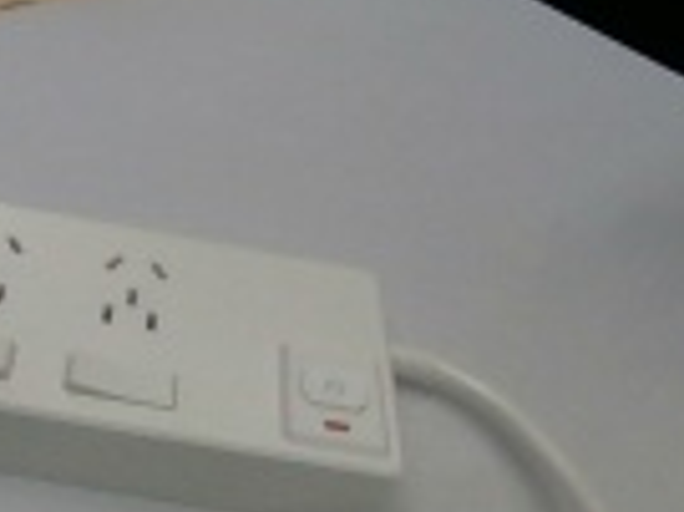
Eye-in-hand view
Prompt: Could you estimate how far the point at (316, 230) is from the camera, in inches?
Response: 16.2 inches

Prompt: How far into the scene is the point at (331, 337), counting from the camera, in inches?
Response: 12.9 inches

Prompt: Could you estimate how far the point at (235, 114) is from the camera, in inches?
Response: 18.2 inches

Prompt: Work out how far the point at (646, 479) is from the camera's viewpoint. (Unit: inches)
Response: 14.0 inches

Prompt: Give me the range from the camera to the point at (255, 499). (Unit: inches)
Response: 11.5 inches

Prompt: What's the z-distance of the point at (625, 438) from the camera, in inches?
Response: 14.5 inches

